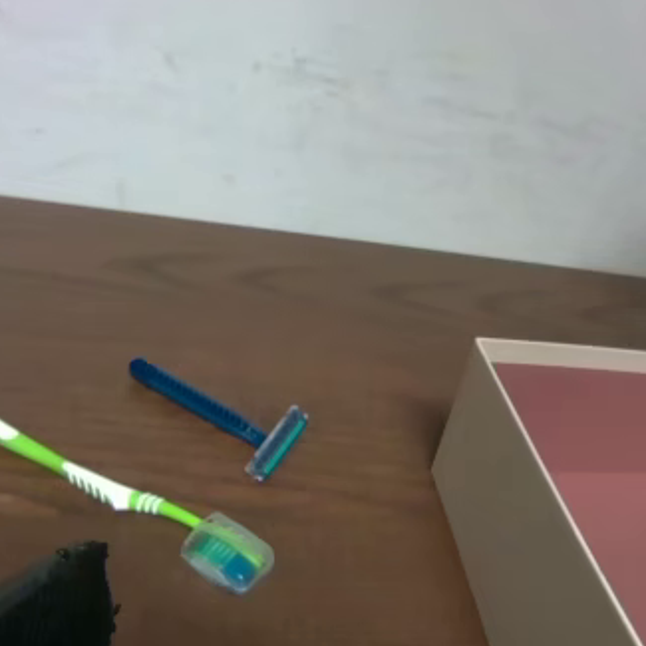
Is the blue handle seen at (148, 372) on the gripper's right or left side? Reply in plain English.
It's left for the blue handle seen at (148, 372).

is the box seen at (621, 450) more right than the gripper fingers
Yes.

What lateral offset separates the green toothbrush seen at (227, 551) from the gripper's fingertips, in inches? Reply in plain English.
Close to 3.1 inches left.

